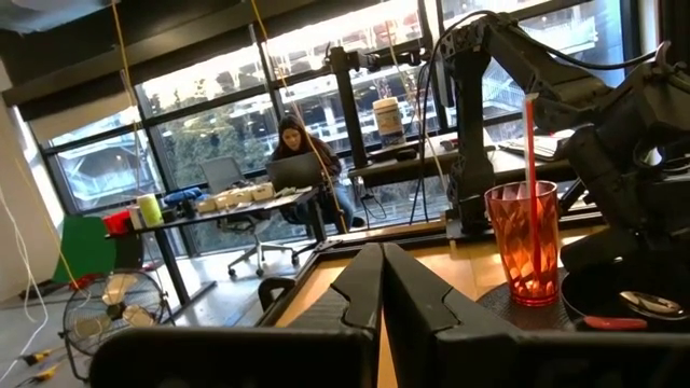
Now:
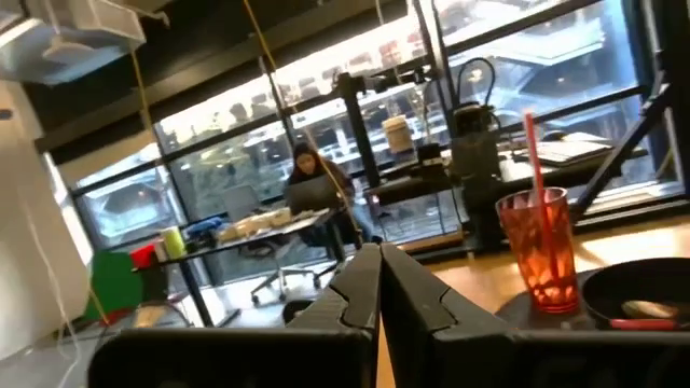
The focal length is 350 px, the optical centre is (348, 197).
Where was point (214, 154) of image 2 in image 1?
[197, 123]
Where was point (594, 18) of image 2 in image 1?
[589, 17]
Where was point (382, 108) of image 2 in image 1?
[372, 89]
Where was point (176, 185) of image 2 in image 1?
[155, 152]
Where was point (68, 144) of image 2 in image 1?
[40, 100]
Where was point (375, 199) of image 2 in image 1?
[360, 181]
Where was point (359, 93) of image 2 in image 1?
[352, 70]
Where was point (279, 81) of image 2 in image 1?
[270, 52]
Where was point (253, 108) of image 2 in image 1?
[241, 78]
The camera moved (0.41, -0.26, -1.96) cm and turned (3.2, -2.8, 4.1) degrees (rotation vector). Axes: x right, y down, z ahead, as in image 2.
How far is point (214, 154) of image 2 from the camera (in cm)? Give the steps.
In image 1: (197, 123)
Lens distortion: small
Without the rotation = (197, 123) rotated by (-3.2, 2.8, -4.1) degrees = (214, 154)
Shift in x = 214 - 214 = 0 px, too small to triangulate
Estimated depth ≈ 390.5 cm
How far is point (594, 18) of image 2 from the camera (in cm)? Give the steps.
In image 1: (589, 17)
Lens distortion: small
Without the rotation = (589, 17) rotated by (-3.2, 2.8, -4.1) degrees = (595, 18)
Shift in x = 595 - 594 = 1 px, too small to triangulate
Estimated depth ≈ 293.9 cm
